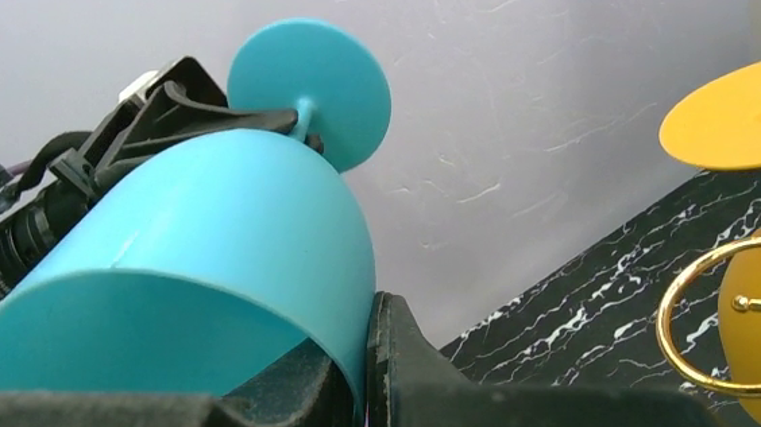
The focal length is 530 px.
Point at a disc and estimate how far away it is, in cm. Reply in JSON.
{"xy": [302, 58], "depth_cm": 22.3}
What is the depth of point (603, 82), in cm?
65.7
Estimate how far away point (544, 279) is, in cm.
71.0
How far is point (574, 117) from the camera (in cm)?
66.6
